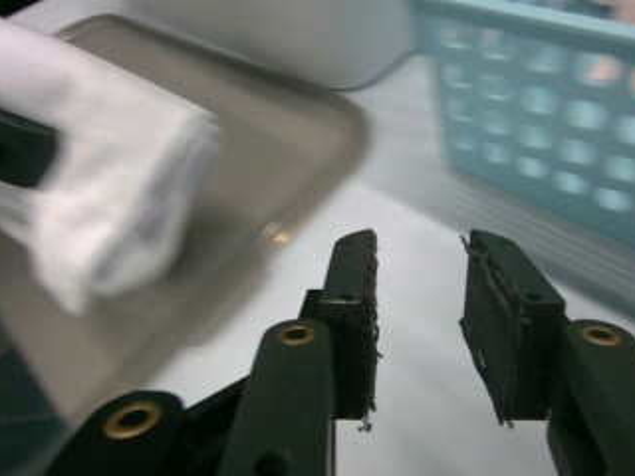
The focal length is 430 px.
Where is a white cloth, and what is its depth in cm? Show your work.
Position in the image: (96, 223)
Endpoints: (20, 240), (104, 62)
Apparent size = sqrt((104 - 20)^2 + (240 - 62)^2) = 197 px
True size: about 7.2 cm
Depth = focal length * true size / apparent size = 430 * 7.2 / 197 = 15.7 cm
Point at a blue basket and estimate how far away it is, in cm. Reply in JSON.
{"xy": [632, 123], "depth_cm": 11.8}
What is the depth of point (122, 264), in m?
0.151
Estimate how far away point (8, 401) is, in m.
0.164
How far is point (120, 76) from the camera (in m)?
0.151
